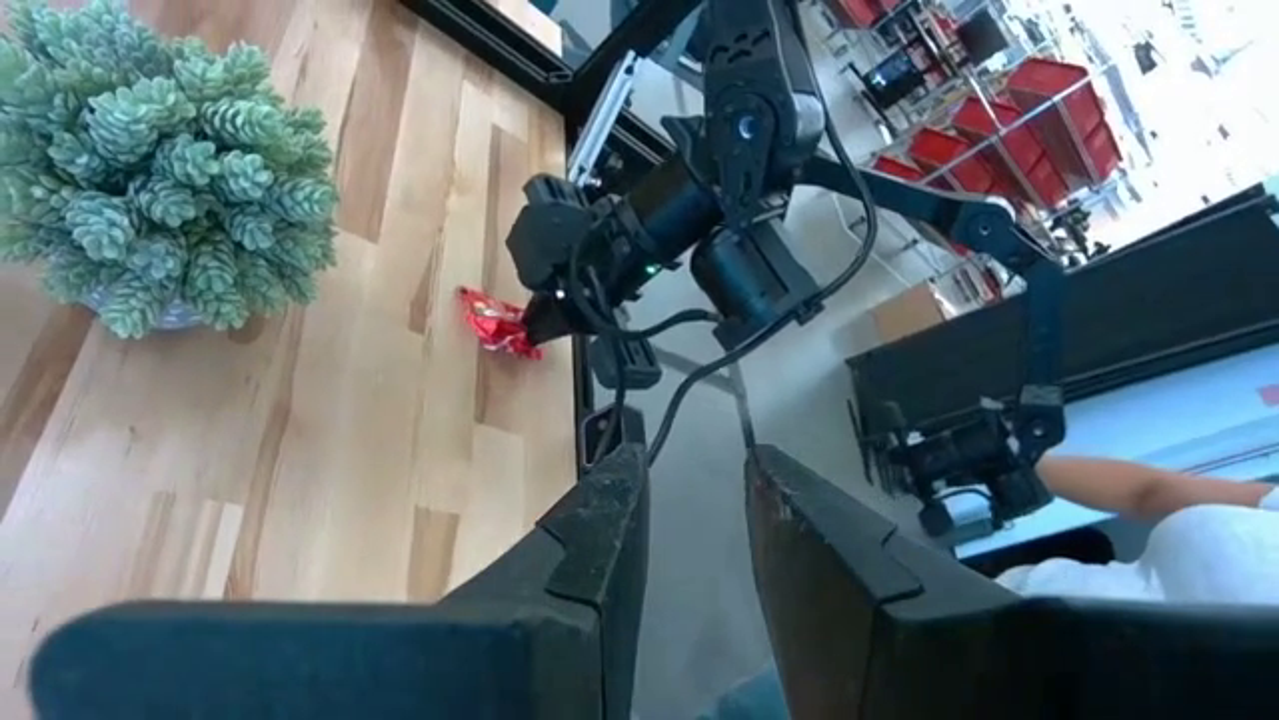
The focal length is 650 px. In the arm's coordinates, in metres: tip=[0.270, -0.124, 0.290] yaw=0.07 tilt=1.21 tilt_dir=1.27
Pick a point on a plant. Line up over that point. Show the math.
Plant: at (148, 171)
Spot straight below the gripper: below the image
Error right in the image ~ -0.120 m
Error up in the image ~ 0.175 m
Image right, in the arm's axes = (cos(yaw), sin(yaw)) = (cos(0.07), sin(0.07)) = (0.998, 0.070)
Image up, in the arm's axes = (-sin(yaw), cos(yaw)) = (-0.070, 0.998)
Move = error right * image right + error up * image up = -0.120 * (0.998, 0.070) + 0.175 * (-0.070, 0.998) = (-0.132, 0.166) m
Target = tip + move = (0.270, -0.124) + (-0.132, 0.166) = (0.138, 0.042) m
Distance to move = sqrt((-0.132)**2 + 0.166**2) = 0.212 m
Lined up before moving (within 0.02 m)? 0.212 >= 0.02, so no
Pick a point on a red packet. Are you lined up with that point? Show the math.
Red packet: at (496, 319)
Spot straight below the gripper: below the image
Error right in the image ~ 0.093 m
Error up in the image ~ 0.310 m
Image right, in the arm's axes = (cos(yaw), sin(yaw)) = (cos(0.07), sin(0.07)) = (0.998, 0.070)
Image up, in the arm's axes = (-sin(yaw), cos(yaw)) = (-0.070, 0.998)
Move = error right * image right + error up * image up = 0.093 * (0.998, 0.070) + 0.310 * (-0.070, 0.998) = (0.071, 0.316) m
Target = tip + move = (0.270, -0.124) + (0.071, 0.316) = (0.341, 0.192) m
Distance to move = sqrt(0.071**2 + 0.316**2) = 0.324 m
Lined up (within 0.02 m)? 0.324 >= 0.02, so no
